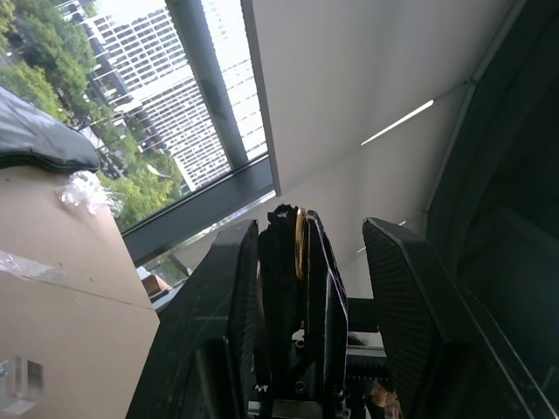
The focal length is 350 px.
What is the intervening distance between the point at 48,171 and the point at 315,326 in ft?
2.303

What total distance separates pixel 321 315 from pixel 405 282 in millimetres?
44

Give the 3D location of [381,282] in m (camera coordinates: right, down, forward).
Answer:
(0.026, 0.018, 0.090)

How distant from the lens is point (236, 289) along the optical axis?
0.067m

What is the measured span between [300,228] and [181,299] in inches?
2.03

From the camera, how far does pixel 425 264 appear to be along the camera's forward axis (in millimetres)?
72

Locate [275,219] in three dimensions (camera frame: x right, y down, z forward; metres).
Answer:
(-0.002, 0.002, 0.111)

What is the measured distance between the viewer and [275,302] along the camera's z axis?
4.36 inches

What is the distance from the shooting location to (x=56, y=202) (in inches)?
23.88

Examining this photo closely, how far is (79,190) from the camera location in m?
0.662

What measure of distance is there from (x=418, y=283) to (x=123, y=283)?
721 millimetres

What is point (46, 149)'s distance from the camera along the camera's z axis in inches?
22.90

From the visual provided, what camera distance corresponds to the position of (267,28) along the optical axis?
95.1cm

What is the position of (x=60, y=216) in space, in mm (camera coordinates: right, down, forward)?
(-380, 6, 593)

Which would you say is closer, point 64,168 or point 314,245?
point 314,245

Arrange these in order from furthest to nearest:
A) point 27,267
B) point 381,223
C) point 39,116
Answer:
point 39,116 → point 27,267 → point 381,223

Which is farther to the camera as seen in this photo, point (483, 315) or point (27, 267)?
point (27, 267)

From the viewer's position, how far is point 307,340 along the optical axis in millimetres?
111

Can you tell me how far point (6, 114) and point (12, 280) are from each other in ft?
0.963

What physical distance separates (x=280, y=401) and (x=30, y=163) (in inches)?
25.06

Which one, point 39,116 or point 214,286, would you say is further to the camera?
point 39,116

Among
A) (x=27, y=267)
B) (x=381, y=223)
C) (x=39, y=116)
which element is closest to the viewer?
(x=381, y=223)

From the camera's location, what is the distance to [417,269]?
71 millimetres
